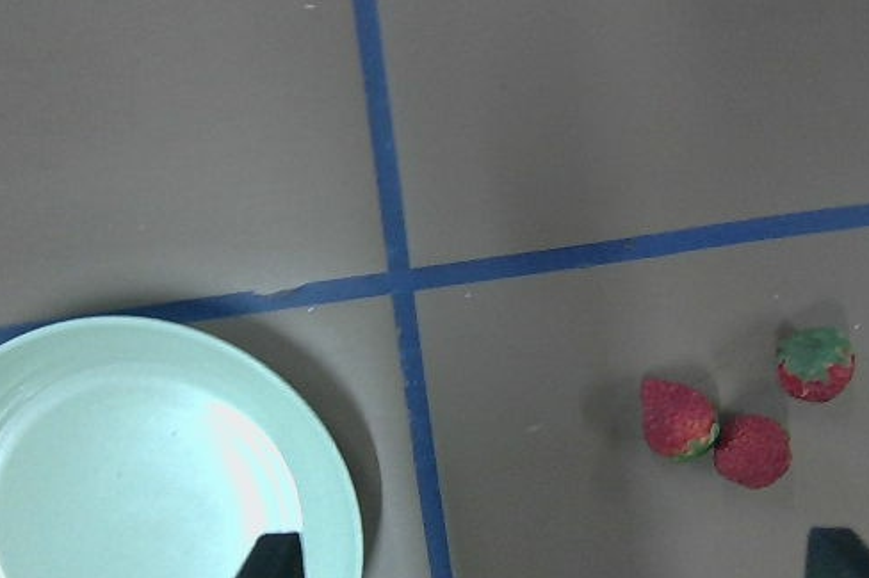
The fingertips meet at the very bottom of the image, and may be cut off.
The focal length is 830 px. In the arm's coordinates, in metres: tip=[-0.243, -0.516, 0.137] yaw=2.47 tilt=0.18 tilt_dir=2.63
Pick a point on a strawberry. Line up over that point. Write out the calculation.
Strawberry: at (679, 415)
Spot straight below the gripper: (452, 365)
Gap right in the image ≈ 0.090 m
Gap up in the image ≈ -0.020 m
Image right, in the arm's axes = (cos(yaw), sin(yaw)) = (cos(2.47), sin(2.47)) = (-0.783, 0.622)
Image up, in the arm's axes = (-sin(yaw), cos(yaw)) = (-0.622, -0.783)
Move = gap right × image right + gap up × image up = 0.090 × (-0.783, 0.622) + (-0.020) × (-0.622, -0.783) = (-0.058, 0.072) m
Target = tip + move = (-0.243, -0.516) + (-0.058, 0.072) = (-0.301, -0.444) m
Length of the move = √((-0.058)² + 0.072²) = 0.092 m
Already lined up (within 0.02 m)? 0.092 ≥ 0.02, so no
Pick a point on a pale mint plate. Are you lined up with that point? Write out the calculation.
Pale mint plate: at (100, 468)
Spot straight below the gripper: (452, 365)
Gap right in the image ≈ -0.138 m
Gap up in the image ≈ -0.035 m
Image right, in the arm's axes = (cos(yaw), sin(yaw)) = (cos(2.47), sin(2.47)) = (-0.783, 0.622)
Image up, in the arm's axes = (-sin(yaw), cos(yaw)) = (-0.622, -0.783)
Move = gap right × image right + gap up × image up = -0.138 × (-0.783, 0.622) + (-0.035) × (-0.622, -0.783) = (0.130, -0.058) m
Target = tip + move = (-0.243, -0.516) + (0.130, -0.058) = (-0.113, -0.574) m
Length of the move = √(0.130² + (-0.058)²) = 0.142 m
Lined up (within 0.02 m)? 0.142 ≥ 0.02, so no
